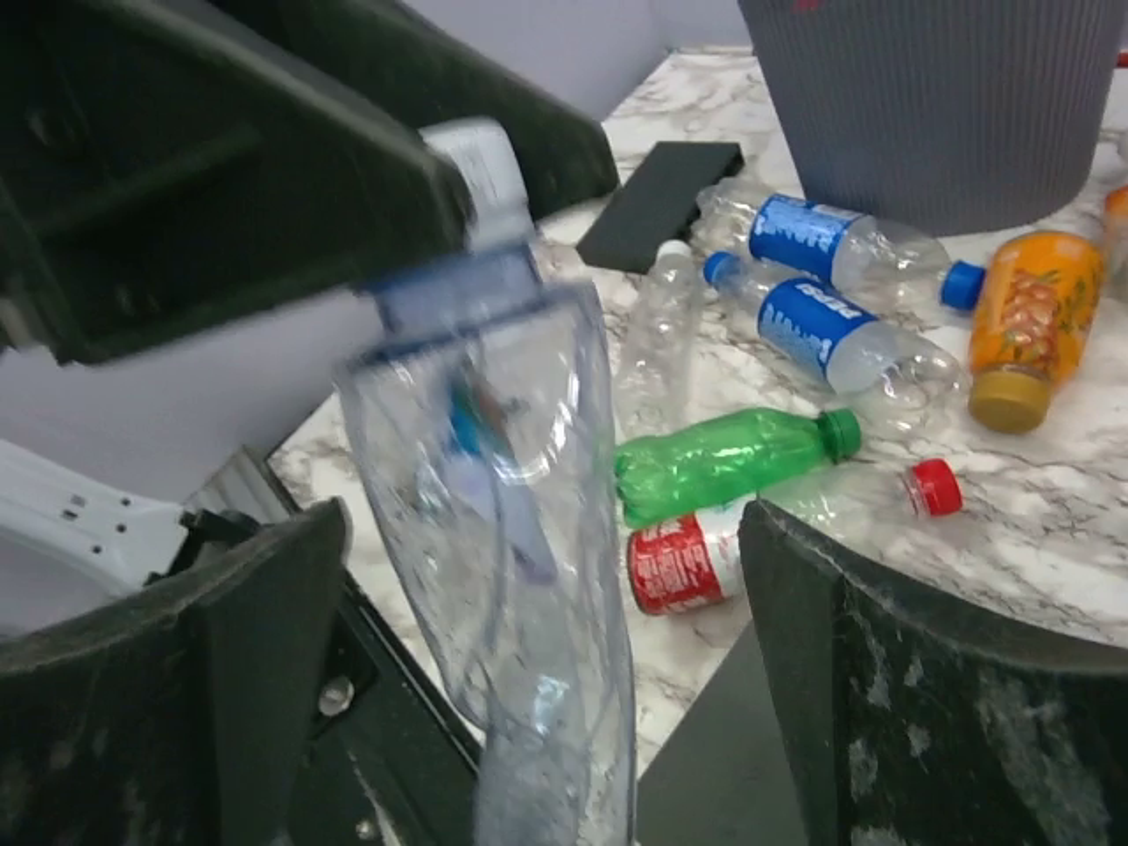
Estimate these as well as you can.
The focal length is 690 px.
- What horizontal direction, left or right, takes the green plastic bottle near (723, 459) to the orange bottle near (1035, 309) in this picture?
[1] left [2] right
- [2]
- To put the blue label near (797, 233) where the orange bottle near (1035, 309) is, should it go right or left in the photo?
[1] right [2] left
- [1]
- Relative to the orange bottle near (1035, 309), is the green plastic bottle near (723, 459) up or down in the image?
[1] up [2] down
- [2]
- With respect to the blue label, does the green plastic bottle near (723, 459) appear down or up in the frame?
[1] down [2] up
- [1]
